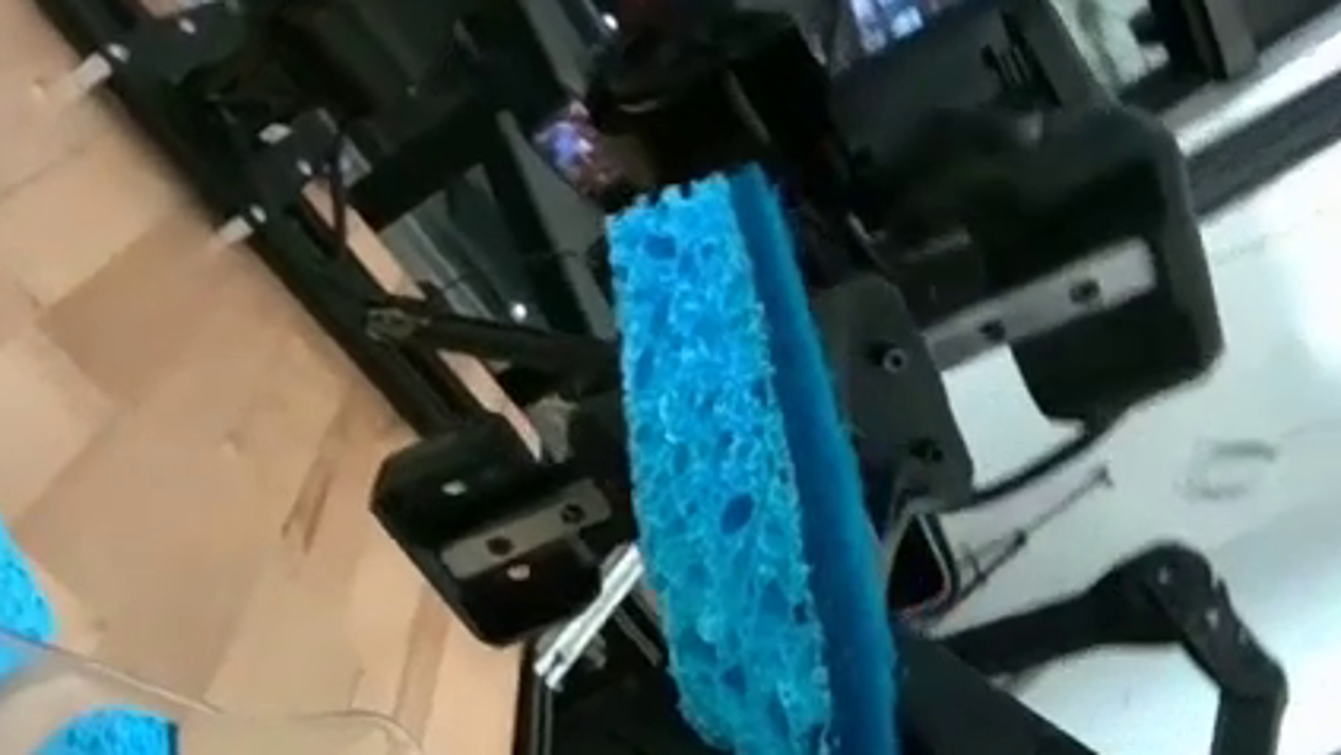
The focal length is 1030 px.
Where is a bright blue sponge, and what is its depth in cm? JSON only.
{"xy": [759, 534], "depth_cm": 7.8}
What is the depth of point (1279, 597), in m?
2.971
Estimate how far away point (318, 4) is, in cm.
53.9
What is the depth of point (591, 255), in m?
1.192
